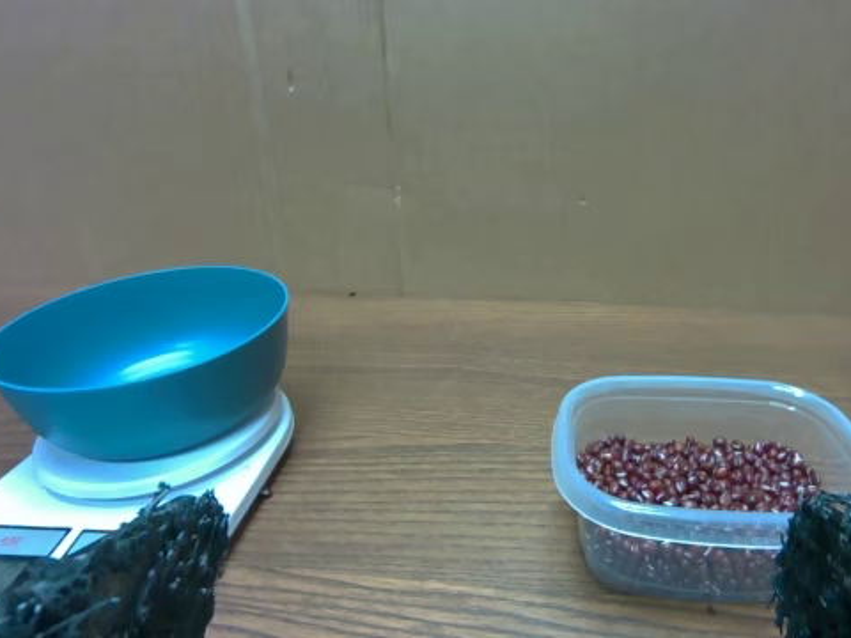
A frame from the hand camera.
the scale at (66, 497) L-R distance from jaws - 25.0 centimeters to the left.
the blue bowl at (130, 339) side relative to gripper (left/right) - Left.
the scale at (66, 497) distance from lens - 32.0 centimeters.
jaw tips to the blue bowl at (130, 339) forward along the tool axis - 29.4 centimeters.
